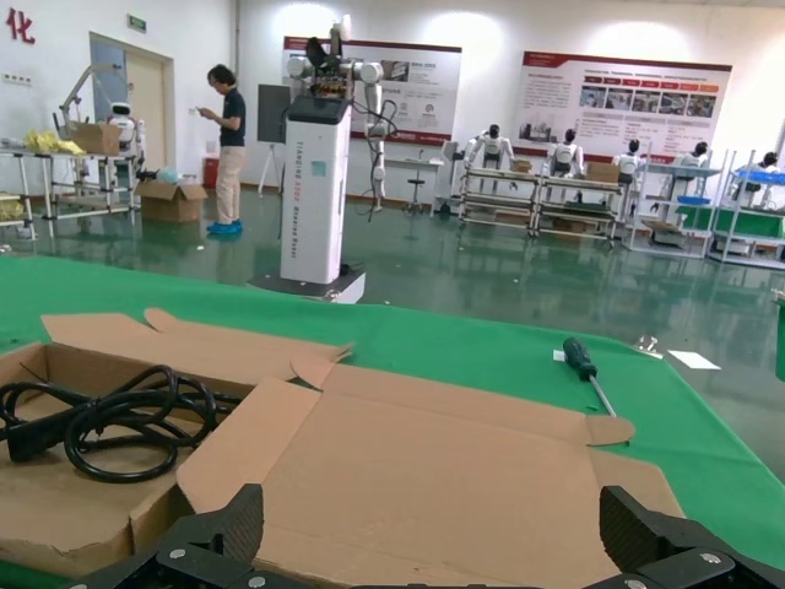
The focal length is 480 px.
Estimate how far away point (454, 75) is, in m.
6.46
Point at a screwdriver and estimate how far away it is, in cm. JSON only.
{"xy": [577, 355], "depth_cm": 66.5}
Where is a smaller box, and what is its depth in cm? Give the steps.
Position in the image: (176, 203)
Edge pixels: (142, 199), (202, 205)
Size in the image = √((202 - 142)² + (205 - 199)²) = 60 px
Physical size ≈ 61.8 cm
Depth = focal length · physical size / size in the image = 480 · 61.8 / 60 = 494.4 cm
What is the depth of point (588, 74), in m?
6.24
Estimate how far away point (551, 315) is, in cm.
338.3
